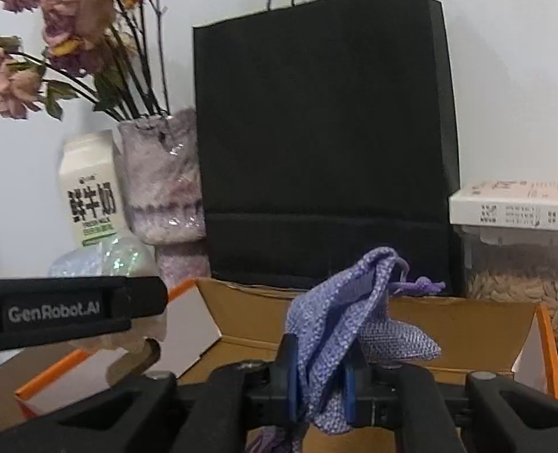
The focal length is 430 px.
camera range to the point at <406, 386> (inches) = 3.3
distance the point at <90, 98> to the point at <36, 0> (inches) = 6.6
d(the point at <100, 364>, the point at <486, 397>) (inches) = 12.4
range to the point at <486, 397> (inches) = 2.9
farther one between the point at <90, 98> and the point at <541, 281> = point at <90, 98>
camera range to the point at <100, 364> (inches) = 12.4
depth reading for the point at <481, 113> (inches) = 15.7
